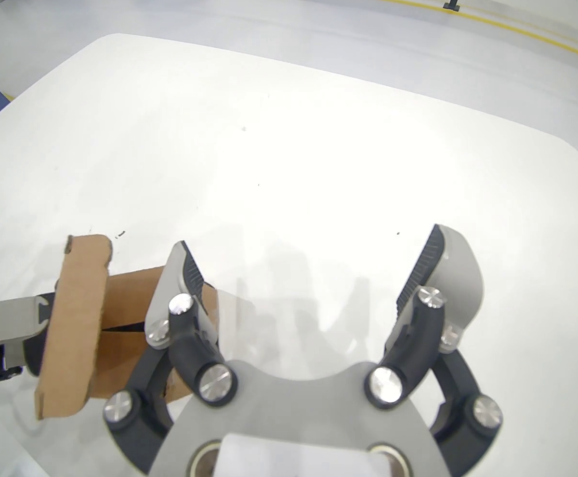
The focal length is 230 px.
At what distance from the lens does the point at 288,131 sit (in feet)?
1.06

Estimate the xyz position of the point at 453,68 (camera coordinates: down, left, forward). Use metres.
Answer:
(-1.167, -1.140, 1.435)

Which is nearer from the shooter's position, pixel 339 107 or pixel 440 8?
pixel 339 107

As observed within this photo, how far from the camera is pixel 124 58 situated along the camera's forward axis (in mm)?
441

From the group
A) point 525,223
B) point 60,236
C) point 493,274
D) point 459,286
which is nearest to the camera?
point 459,286

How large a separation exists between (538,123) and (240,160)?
1.88 meters

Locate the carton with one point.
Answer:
(126, 292)

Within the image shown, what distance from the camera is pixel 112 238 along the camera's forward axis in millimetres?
264

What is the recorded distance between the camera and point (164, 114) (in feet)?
1.16

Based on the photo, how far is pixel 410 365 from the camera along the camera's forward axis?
63mm

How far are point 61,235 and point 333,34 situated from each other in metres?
2.23

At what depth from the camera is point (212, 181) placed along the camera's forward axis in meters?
0.29

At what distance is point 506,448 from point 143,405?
10.37 inches

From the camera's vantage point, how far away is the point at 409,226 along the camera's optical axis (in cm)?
25.1

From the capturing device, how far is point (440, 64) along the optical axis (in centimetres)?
146.1

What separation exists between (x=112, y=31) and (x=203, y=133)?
9.521 ft

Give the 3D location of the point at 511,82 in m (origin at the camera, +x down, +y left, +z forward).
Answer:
(-1.046, -1.501, 1.356)

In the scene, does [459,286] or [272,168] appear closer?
[459,286]
